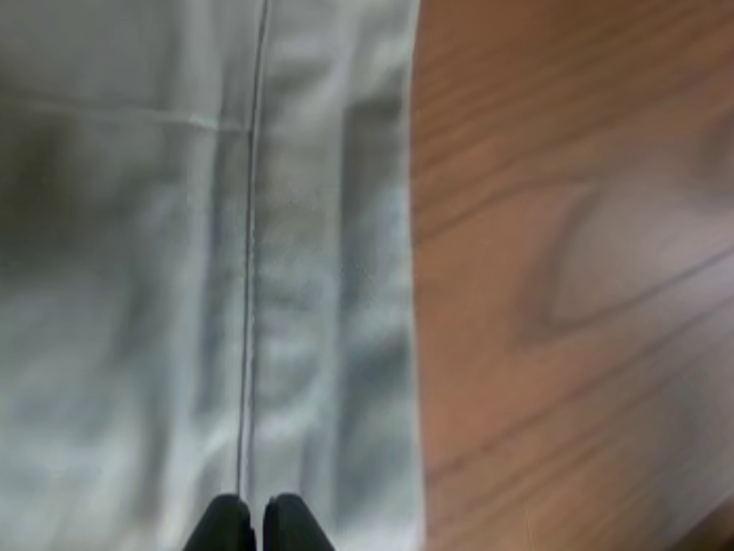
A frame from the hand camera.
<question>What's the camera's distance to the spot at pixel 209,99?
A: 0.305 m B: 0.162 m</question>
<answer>B: 0.162 m</answer>
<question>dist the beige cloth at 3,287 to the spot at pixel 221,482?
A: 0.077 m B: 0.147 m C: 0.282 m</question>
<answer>A: 0.077 m</answer>
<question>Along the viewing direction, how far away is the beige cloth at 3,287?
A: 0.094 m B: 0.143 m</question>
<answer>B: 0.143 m</answer>
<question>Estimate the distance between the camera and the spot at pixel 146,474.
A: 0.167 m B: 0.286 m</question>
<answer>A: 0.167 m</answer>
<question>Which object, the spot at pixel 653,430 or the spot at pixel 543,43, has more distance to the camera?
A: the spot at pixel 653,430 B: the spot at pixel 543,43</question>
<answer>A: the spot at pixel 653,430</answer>
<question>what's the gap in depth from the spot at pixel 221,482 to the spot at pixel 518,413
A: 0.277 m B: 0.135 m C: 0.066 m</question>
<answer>C: 0.066 m</answer>
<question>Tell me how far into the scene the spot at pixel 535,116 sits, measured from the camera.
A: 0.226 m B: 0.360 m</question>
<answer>A: 0.226 m</answer>
